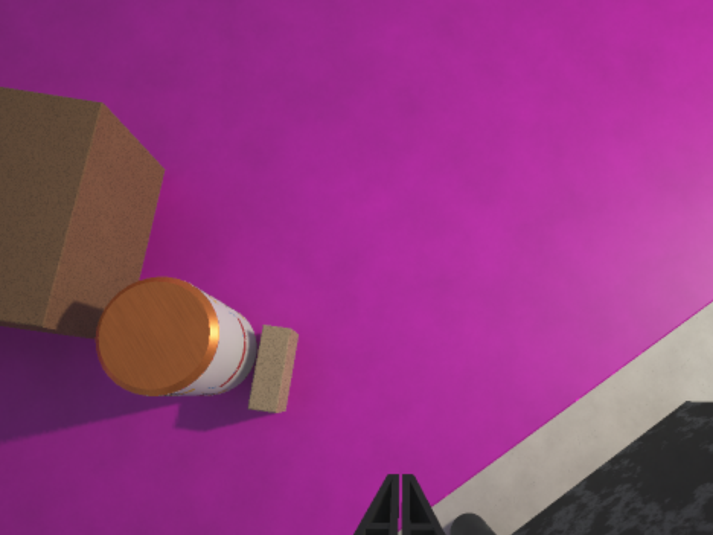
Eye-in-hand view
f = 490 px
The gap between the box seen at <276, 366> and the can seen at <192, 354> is 9 mm.
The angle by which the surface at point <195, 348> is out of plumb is 90°.
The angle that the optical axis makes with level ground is 75°.
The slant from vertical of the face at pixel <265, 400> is 90°.
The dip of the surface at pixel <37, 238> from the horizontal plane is 0°.
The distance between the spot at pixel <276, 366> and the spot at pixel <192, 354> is 79 mm.
